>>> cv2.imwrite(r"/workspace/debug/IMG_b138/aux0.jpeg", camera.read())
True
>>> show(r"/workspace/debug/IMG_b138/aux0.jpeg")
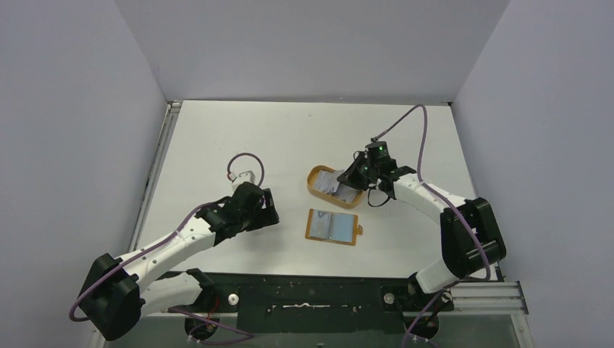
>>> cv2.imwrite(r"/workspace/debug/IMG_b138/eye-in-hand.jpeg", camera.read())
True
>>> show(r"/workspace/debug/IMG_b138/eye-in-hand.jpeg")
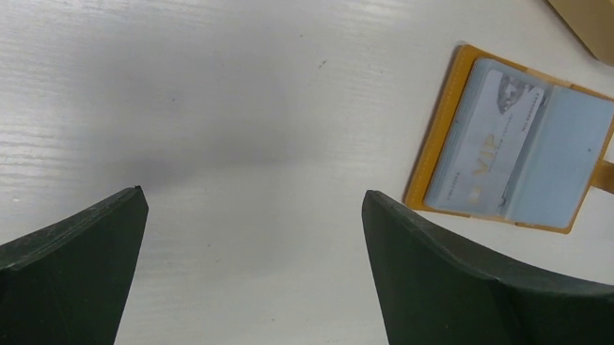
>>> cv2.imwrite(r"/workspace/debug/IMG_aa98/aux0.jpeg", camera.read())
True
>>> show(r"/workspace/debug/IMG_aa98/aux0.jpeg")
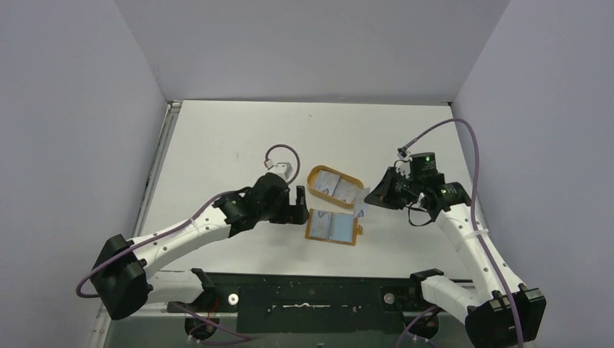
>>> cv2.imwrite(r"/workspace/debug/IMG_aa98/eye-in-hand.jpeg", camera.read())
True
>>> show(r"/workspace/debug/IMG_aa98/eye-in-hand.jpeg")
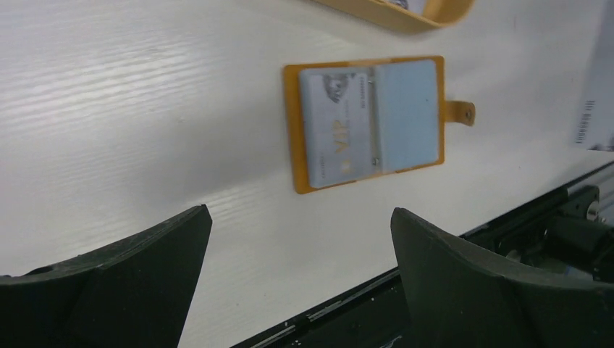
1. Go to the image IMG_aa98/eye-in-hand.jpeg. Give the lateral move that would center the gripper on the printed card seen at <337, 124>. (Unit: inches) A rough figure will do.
Right by 1 inch.
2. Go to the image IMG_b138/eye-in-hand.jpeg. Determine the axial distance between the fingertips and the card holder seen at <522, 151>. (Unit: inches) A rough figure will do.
3 inches.
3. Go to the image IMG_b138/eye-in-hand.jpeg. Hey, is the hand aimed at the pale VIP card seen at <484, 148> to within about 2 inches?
No.
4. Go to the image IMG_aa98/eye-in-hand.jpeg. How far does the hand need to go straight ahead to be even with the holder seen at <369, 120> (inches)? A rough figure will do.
5 inches.
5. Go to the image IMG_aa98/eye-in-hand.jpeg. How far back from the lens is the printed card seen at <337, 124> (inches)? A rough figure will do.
10 inches.
